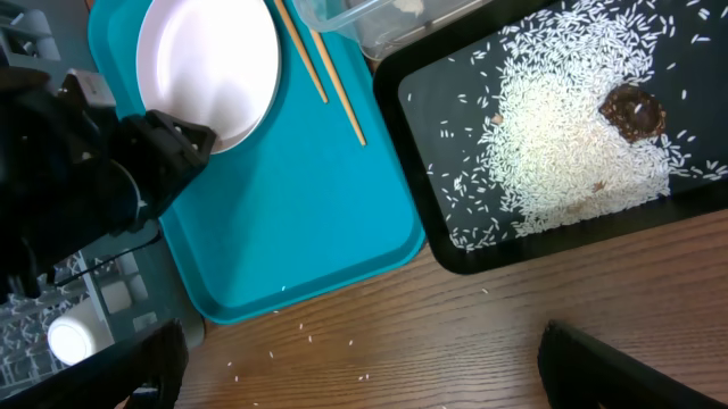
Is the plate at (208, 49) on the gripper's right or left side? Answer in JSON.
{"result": "left"}
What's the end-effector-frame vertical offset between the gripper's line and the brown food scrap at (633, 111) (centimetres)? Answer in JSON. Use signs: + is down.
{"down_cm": -2.3}
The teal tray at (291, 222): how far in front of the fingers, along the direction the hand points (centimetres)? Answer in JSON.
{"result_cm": 27.3}
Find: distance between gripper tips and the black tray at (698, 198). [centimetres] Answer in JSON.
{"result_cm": 28.9}
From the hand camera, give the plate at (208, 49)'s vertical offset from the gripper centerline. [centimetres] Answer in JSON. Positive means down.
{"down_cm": -5.8}
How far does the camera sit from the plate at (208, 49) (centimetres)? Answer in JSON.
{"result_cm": 39.4}
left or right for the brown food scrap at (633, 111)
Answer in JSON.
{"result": "right"}
